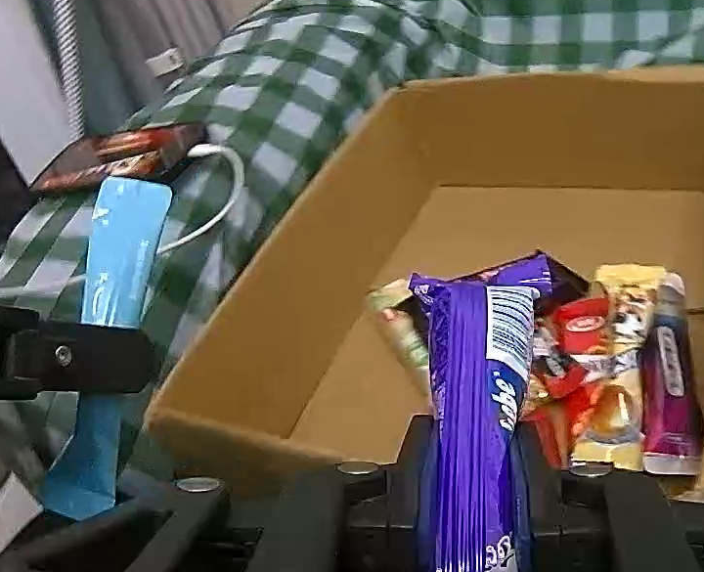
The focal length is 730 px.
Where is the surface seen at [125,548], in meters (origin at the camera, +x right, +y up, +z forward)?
(-0.028, -0.031, 0.082)

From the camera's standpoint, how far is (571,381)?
39.4cm

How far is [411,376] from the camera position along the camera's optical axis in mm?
465

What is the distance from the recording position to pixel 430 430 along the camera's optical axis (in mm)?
126

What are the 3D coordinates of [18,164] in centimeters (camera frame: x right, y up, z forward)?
(-60.1, 20.6, 119.7)

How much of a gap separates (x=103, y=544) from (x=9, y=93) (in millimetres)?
1268

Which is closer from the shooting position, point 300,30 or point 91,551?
point 91,551

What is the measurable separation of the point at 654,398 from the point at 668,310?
3.01 inches

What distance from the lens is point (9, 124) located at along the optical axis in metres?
1.167

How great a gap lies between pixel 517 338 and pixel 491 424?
0.025 meters

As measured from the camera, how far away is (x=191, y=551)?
79 mm

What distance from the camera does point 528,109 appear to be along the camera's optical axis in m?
0.526

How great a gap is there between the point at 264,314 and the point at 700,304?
269 millimetres

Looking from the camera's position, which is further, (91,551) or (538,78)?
(538,78)

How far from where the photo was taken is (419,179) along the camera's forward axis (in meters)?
0.600

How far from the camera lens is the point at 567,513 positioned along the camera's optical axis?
0.091 m

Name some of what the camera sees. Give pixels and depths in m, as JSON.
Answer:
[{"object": "purple snack bar", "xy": [477, 392], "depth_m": 0.135}]

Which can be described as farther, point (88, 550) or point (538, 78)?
point (538, 78)
